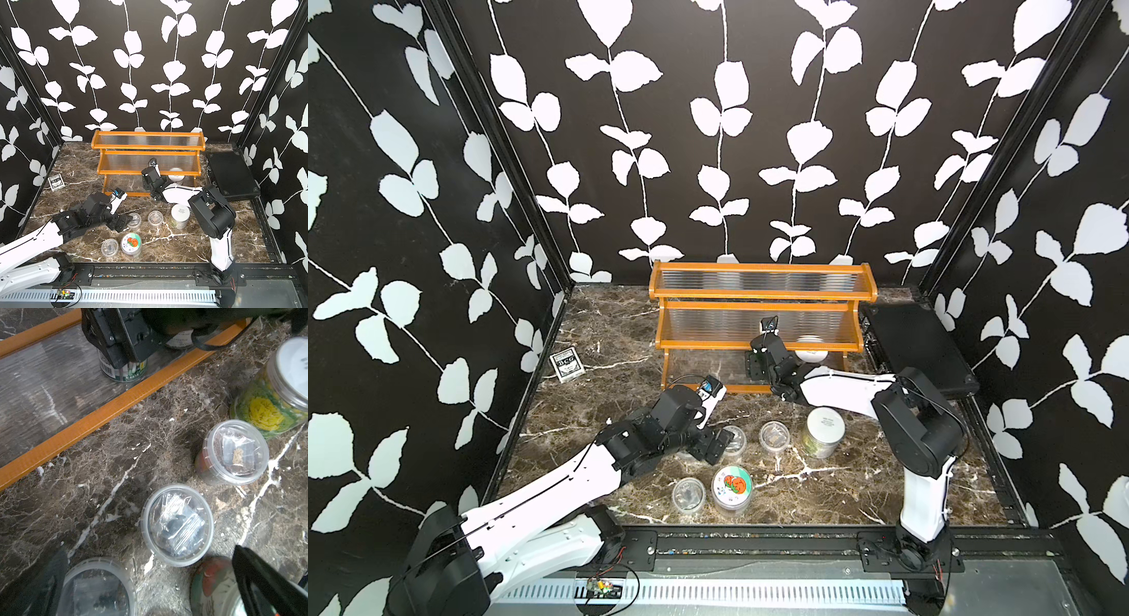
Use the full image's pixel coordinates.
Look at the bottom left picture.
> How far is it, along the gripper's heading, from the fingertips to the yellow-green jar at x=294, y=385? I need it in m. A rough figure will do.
0.13 m.
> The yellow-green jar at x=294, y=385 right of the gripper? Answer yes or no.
Yes.
